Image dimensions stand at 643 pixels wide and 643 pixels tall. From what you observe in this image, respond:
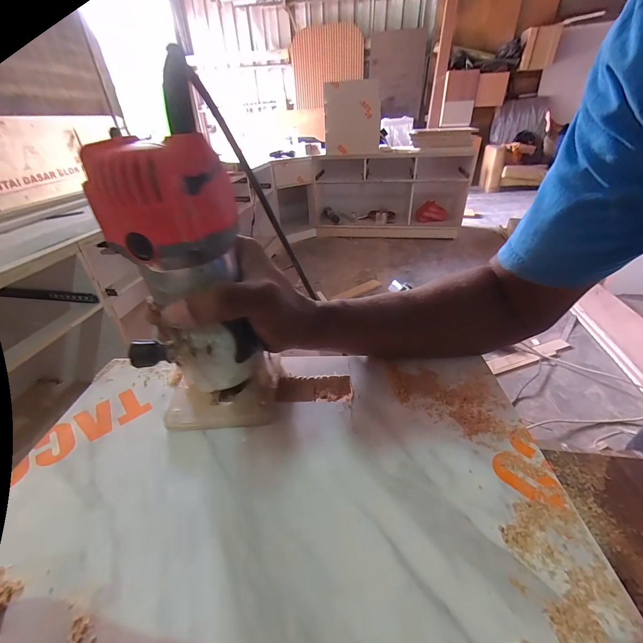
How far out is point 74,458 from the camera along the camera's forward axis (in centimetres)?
23.7

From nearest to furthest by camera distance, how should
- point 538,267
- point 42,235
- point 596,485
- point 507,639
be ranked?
point 507,639 < point 596,485 < point 538,267 < point 42,235

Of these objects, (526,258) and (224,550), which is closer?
(224,550)

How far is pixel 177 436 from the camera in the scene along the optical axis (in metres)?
0.246

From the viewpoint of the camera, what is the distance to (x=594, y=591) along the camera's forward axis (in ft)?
0.519

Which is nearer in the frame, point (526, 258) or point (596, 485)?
point (596, 485)

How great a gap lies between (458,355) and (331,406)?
0.145m

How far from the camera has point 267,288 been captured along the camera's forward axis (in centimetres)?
20.8

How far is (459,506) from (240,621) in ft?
0.457

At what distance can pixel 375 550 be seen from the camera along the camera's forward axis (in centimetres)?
17.7

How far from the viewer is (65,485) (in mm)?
220

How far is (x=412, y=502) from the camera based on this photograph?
198mm

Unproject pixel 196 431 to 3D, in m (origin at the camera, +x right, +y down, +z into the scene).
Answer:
(-0.103, 0.090, 0.249)

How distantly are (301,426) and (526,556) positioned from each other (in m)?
0.159

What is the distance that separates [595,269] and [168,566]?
0.369 m

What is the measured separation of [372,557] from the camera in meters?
0.175

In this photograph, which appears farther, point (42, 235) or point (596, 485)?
point (42, 235)

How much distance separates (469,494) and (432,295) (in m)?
0.167

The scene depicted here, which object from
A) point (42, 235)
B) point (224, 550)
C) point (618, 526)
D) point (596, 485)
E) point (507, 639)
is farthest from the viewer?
point (42, 235)

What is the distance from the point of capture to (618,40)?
18.2 centimetres

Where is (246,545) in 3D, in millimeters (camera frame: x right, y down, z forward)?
(-45, 134, 182)

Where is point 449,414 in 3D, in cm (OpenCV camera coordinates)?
(10.6, 7.7, 25.2)

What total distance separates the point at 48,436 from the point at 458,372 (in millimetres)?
365
